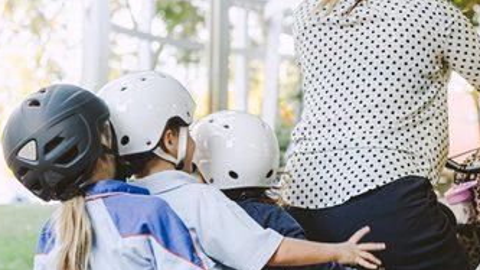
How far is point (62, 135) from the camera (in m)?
2.787
